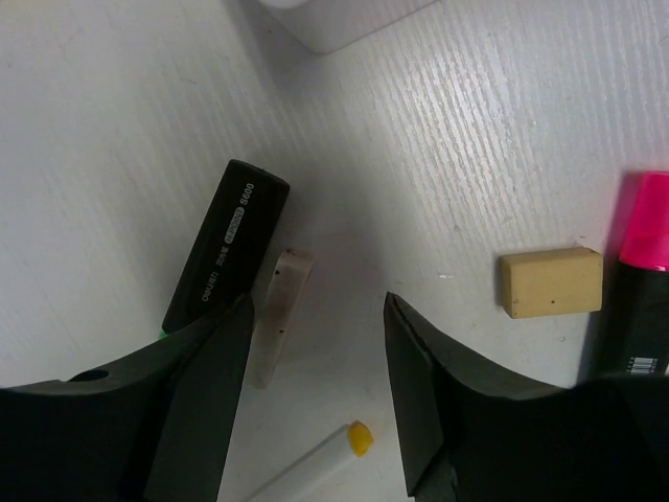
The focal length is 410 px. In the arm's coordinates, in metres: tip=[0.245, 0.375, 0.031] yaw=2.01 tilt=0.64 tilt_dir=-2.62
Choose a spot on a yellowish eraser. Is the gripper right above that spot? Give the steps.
Yellowish eraser: pixel (547, 282)
Going straight down, the gripper lands at: (321, 287)
Gap right in the image ≈ 0.083 m
Gap up in the image ≈ 0.008 m
Image right, in the arm's axes = (cos(yaw), sin(yaw)) = (cos(2.01), sin(2.01)) = (-0.425, 0.905)
Image up, in the arm's axes = (-sin(yaw), cos(yaw)) = (-0.905, -0.425)
Move = gap right * image right + gap up * image up = 0.083 * (-0.425, 0.905) + 0.008 * (-0.905, -0.425) = (-0.043, 0.072) m
Goal = tip + move = (0.245, 0.375) + (-0.043, 0.072) = (0.202, 0.447) m
Distance to move = sqrt((-0.043)^2 + 0.072^2) = 0.084 m
Lined up (within 0.02 m)? 0.084 >= 0.02, so no
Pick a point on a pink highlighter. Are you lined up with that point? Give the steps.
Pink highlighter: pixel (632, 340)
Going straight down, the gripper lands at: (321, 287)
Gap right in the image ≈ 0.117 m
Gap up in the image ≈ -0.013 m
Image right, in the arm's axes = (cos(yaw), sin(yaw)) = (cos(2.01), sin(2.01)) = (-0.425, 0.905)
Image up, in the arm's axes = (-sin(yaw), cos(yaw)) = (-0.905, -0.425)
Move = gap right * image right + gap up * image up = 0.117 * (-0.425, 0.905) + (-0.013) * (-0.905, -0.425) = (-0.038, 0.111) m
Goal = tip + move = (0.245, 0.375) + (-0.038, 0.111) = (0.207, 0.486) m
Distance to move = sqrt((-0.038)^2 + 0.111^2) = 0.117 m
Lined up (within 0.02 m)? 0.117 >= 0.02, so no
